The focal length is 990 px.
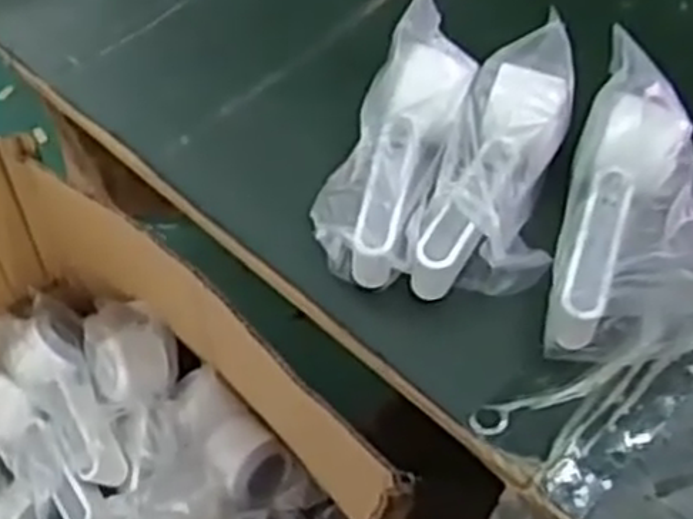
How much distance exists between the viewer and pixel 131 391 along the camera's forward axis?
814 mm

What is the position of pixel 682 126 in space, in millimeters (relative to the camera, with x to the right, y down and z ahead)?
(196, -78, 581)

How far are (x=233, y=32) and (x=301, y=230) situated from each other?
0.187 m

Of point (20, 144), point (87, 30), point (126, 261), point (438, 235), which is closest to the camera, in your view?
point (438, 235)

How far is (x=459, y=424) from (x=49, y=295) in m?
0.493

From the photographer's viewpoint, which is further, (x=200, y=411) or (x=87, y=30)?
(x=200, y=411)

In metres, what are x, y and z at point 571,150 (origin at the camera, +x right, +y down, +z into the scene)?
(0.135, -0.066, 0.597)

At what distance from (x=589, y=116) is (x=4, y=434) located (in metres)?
0.518

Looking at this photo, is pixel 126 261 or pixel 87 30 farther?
pixel 126 261

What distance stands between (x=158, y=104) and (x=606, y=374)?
1.100ft

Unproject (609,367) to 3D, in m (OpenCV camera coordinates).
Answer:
(0.144, 0.058, 0.555)

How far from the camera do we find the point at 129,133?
25.44 inches

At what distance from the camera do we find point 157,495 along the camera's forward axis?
2.444 feet

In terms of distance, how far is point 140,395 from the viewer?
81.6cm

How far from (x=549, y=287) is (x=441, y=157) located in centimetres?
9.6

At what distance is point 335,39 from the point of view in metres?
0.700

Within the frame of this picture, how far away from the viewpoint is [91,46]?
26.98 inches

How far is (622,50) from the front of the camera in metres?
0.583

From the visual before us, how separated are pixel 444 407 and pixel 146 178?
23.9 centimetres

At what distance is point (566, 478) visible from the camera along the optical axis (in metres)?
0.520

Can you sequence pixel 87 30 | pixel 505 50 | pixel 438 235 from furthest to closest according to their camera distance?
pixel 87 30 > pixel 505 50 > pixel 438 235

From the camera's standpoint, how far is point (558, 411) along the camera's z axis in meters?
0.546

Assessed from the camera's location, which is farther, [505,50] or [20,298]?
[20,298]
